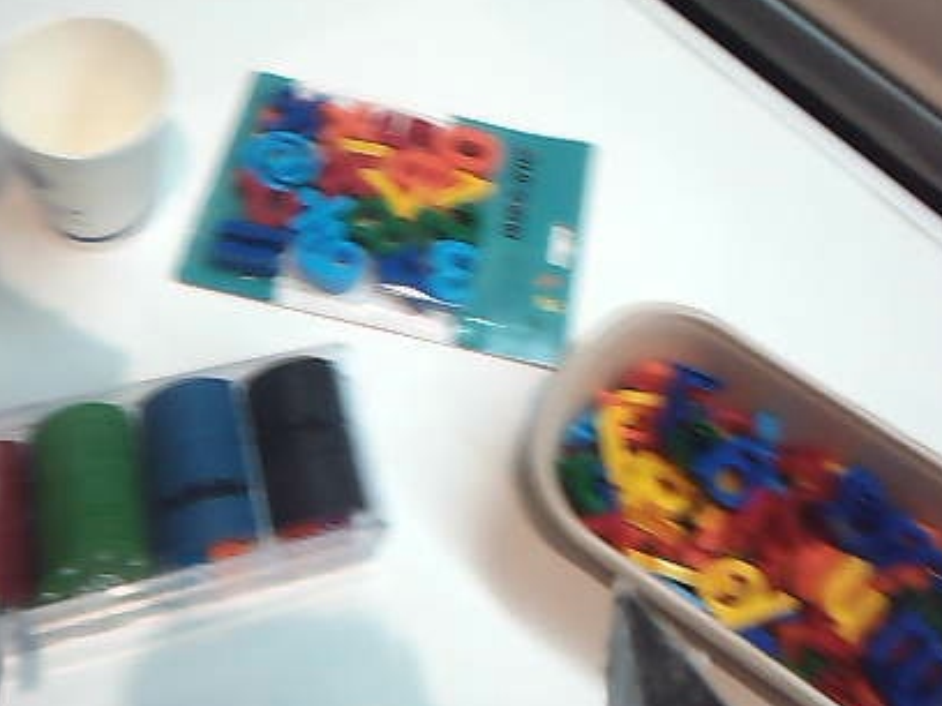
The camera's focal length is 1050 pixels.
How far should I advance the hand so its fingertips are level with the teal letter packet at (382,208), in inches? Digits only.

13.7

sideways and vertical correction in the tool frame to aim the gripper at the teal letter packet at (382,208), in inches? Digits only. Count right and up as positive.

-0.2, -6.9

